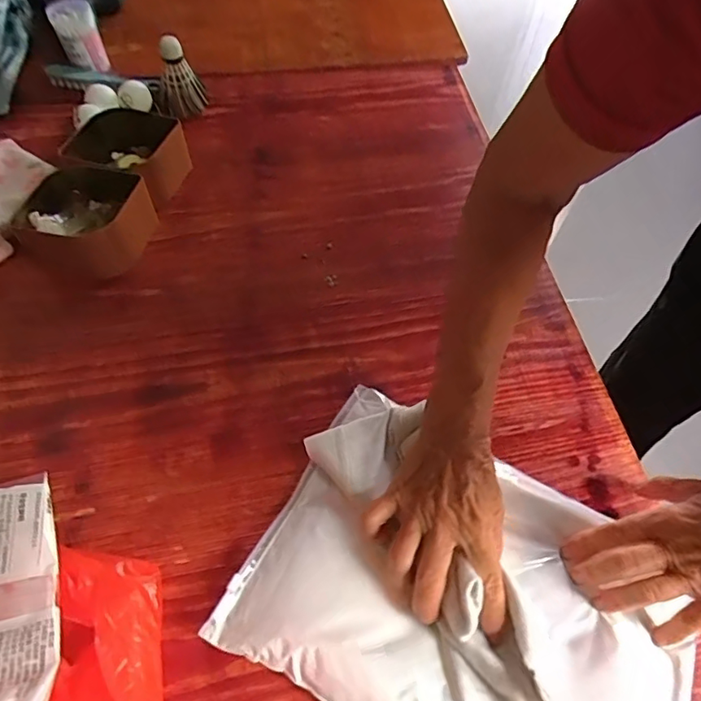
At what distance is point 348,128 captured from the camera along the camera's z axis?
2.269 feet

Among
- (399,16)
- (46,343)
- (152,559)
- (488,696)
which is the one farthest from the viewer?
(399,16)

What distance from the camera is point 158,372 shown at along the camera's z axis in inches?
19.30

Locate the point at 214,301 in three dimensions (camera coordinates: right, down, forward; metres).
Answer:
(-0.139, -0.050, 0.536)

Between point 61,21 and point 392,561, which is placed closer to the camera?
point 392,561

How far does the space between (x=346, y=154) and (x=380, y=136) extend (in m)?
0.06

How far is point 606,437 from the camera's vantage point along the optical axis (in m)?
0.47

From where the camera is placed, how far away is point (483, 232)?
352mm

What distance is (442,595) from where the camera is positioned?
1.169ft

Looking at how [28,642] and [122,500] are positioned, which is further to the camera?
[122,500]

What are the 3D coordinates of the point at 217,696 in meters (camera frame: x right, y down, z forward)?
(-0.091, 0.237, 0.359)

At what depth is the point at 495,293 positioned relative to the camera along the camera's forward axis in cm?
36.5

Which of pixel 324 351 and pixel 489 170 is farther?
pixel 324 351

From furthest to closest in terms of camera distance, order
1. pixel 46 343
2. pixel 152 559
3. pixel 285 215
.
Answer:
pixel 285 215, pixel 46 343, pixel 152 559

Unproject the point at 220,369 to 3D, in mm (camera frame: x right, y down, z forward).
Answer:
(-122, 18, 494)

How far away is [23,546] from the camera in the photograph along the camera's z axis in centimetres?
35.1

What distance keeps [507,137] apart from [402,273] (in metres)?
0.24

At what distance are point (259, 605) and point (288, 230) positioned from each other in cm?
38.5

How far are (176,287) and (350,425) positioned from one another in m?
0.24

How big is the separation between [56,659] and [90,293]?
338mm

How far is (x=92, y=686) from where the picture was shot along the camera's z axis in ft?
1.09

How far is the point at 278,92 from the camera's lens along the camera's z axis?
711mm

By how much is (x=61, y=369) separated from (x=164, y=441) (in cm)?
12.9
